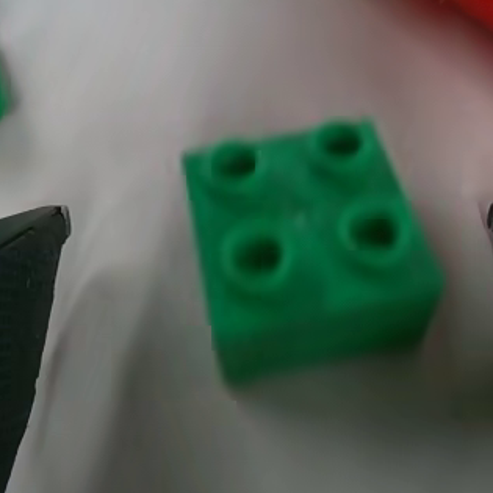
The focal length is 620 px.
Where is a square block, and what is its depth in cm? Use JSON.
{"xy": [310, 248], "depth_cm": 8.5}
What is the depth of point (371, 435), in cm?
8.9
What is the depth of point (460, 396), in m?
0.091
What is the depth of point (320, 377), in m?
0.095
